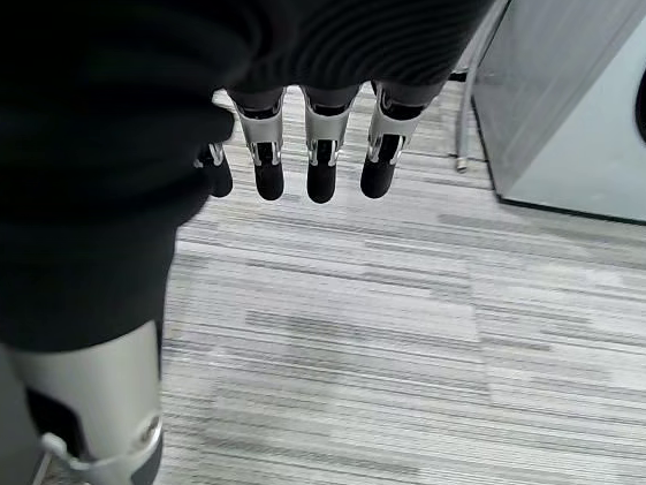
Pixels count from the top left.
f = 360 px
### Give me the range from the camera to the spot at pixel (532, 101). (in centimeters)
85.9 centimeters

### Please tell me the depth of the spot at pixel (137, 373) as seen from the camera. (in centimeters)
6.3 centimeters

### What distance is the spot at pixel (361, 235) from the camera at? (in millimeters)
801 millimeters

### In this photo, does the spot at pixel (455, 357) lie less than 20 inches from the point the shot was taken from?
no

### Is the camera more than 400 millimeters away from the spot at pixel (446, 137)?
yes

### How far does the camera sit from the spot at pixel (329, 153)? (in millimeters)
193 millimeters

